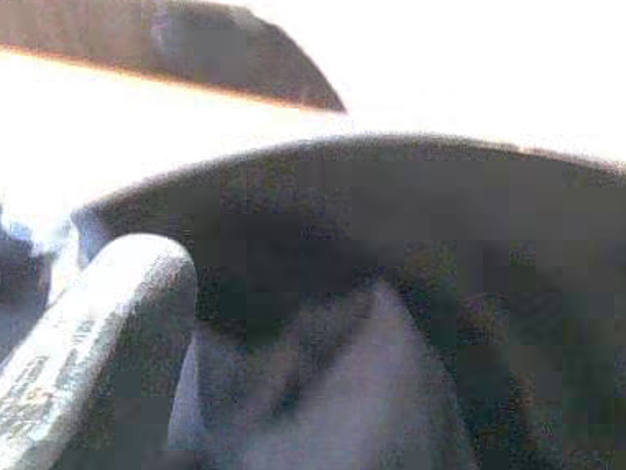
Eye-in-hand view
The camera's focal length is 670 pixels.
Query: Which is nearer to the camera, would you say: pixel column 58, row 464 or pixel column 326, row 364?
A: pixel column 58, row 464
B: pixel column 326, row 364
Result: A
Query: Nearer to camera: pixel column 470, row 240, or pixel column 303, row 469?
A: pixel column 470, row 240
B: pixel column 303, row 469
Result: B
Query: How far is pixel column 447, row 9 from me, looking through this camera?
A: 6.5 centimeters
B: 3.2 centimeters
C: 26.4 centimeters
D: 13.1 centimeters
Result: C
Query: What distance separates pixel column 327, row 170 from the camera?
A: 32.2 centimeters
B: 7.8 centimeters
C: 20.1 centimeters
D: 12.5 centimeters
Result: C
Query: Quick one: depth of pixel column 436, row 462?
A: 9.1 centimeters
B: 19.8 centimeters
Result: B
